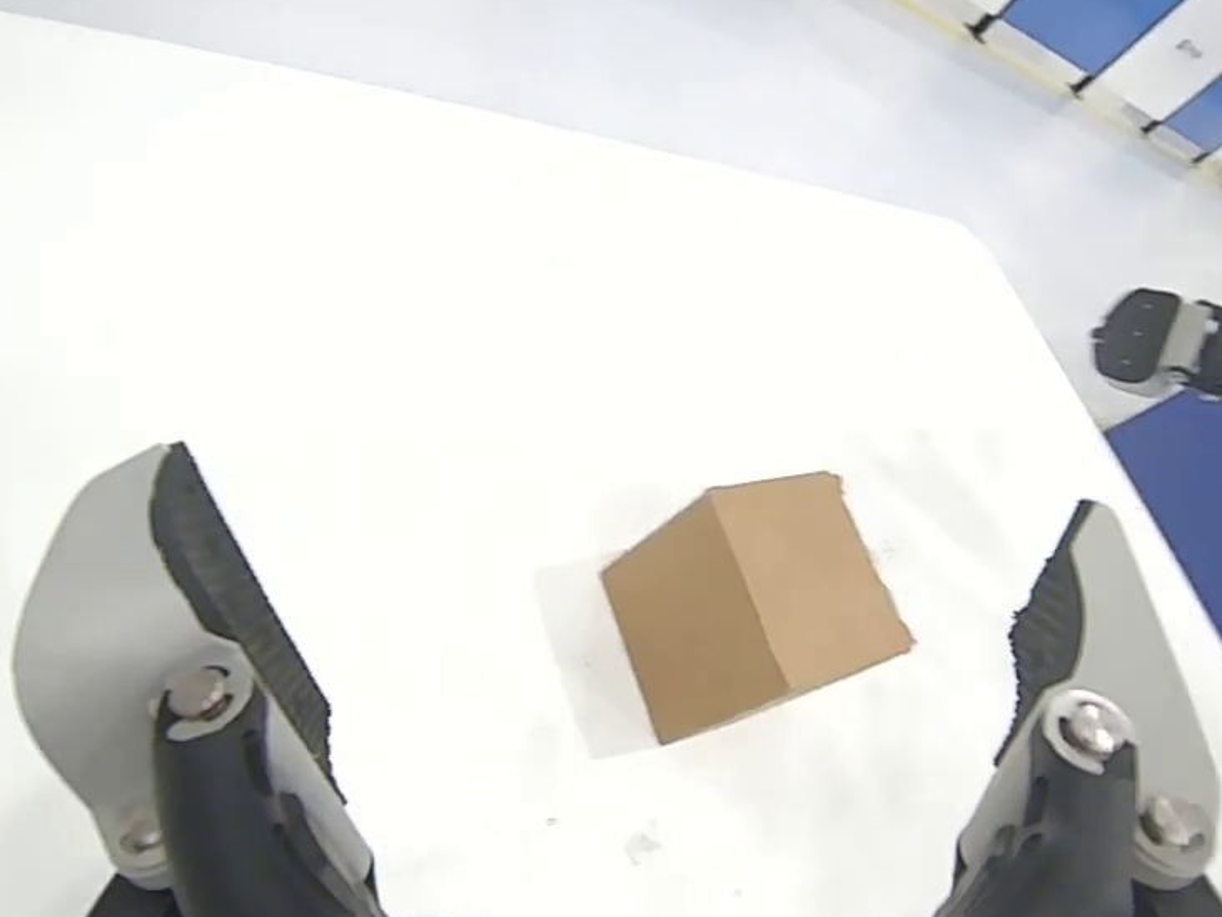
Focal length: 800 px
Could you tell me whether the small brown corrugated-cardboard carton at x=752, y=600 would fit into a gap 20 cm wide? (yes/no)
yes

please estimate depth for the small brown corrugated-cardboard carton at x=752, y=600
Give it in centimeters. Tell me briefly.
Approximately 29.6 cm.

